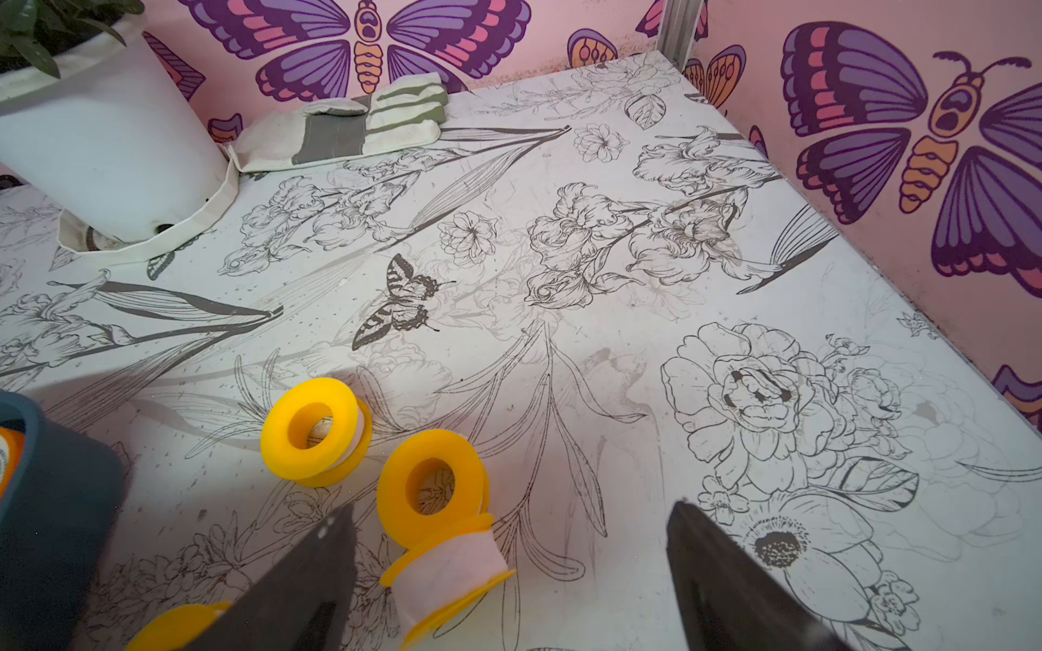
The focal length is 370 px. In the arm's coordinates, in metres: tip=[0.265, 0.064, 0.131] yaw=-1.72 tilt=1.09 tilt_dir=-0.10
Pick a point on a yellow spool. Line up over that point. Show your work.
Yellow spool: at (451, 576)
Spot straight below the gripper: (535, 565)
Error right in the image ≈ -0.033 m
Error up in the image ≈ -0.007 m
Image right, in the arm's axes = (cos(yaw), sin(yaw)) = (cos(-1.72), sin(-1.72)) = (-0.149, -0.989)
Image up, in the arm's axes = (-sin(yaw), cos(yaw)) = (0.989, -0.149)
Move = error right × image right + error up × image up = -0.033 × (-0.149, -0.989) + (-0.007) × (0.989, -0.149) = (-0.002, 0.034) m
Target = tip + move = (0.265, 0.064) + (-0.002, 0.034) = (0.263, 0.098) m
Length of the move = √((-0.002)² + 0.034²) = 0.034 m
Lined up before moving (within 0.02 m)? 0.034 ≥ 0.02, so no
